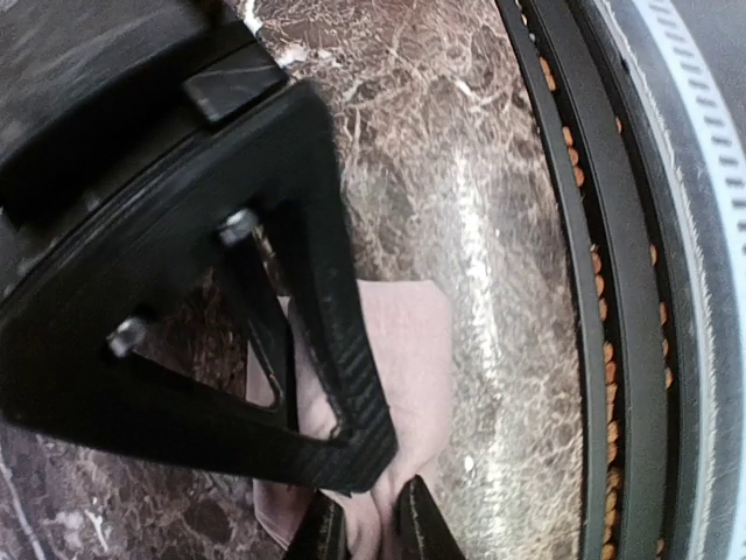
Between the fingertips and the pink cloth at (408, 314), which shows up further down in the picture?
The fingertips.
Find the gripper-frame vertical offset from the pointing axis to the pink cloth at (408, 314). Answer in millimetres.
Up: 29 millimetres.
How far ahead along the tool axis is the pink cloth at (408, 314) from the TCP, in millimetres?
Approximately 44 millimetres.
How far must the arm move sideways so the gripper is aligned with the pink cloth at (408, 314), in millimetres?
Right: 11 millimetres.
